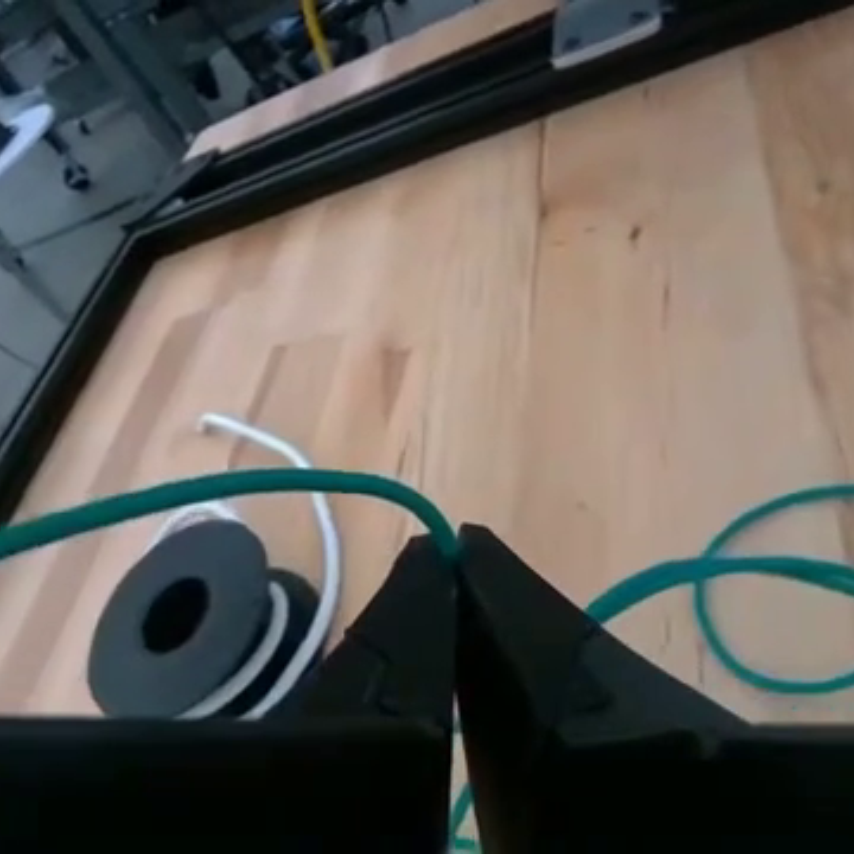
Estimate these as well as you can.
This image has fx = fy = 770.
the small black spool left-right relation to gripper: Left.
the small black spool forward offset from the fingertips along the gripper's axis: 109 mm.
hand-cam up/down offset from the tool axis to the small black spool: 84 mm down.
